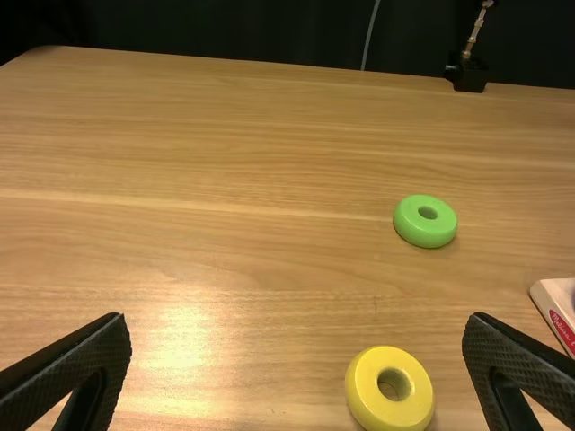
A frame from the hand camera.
The spot at pixel (367, 76) is at a depth of 55.7 centimetres.
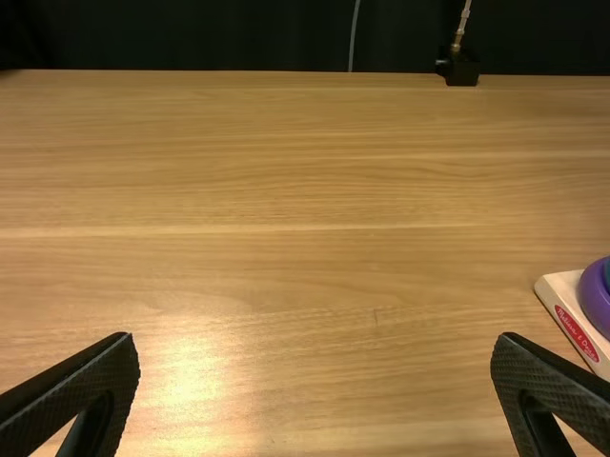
The spot at pixel (240, 358) is at a depth of 22.5 centimetres.
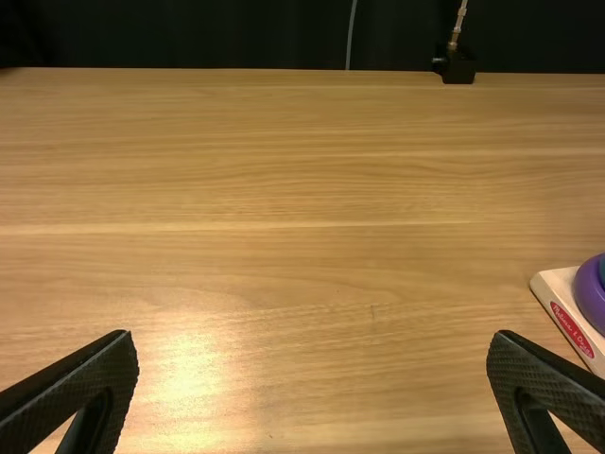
The spot at pixel (157, 398) is at a depth of 20.4 centimetres.
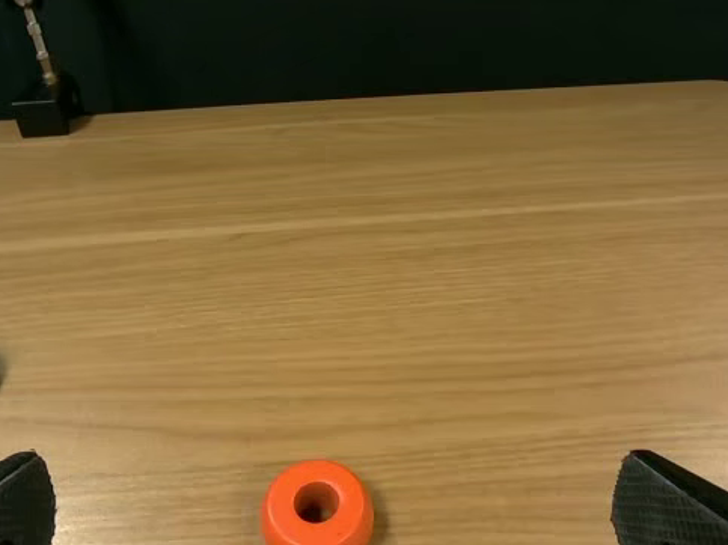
The spot at pixel (623, 151) is at a depth of 50.0 centimetres.
